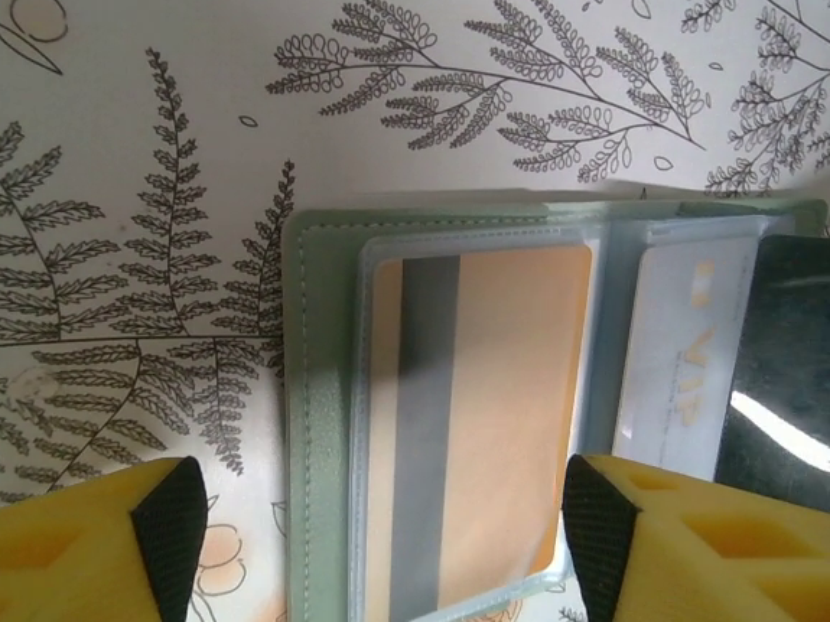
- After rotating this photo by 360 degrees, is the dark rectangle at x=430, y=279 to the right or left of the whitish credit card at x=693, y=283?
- Left
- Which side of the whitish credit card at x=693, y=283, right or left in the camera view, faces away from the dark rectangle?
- Right
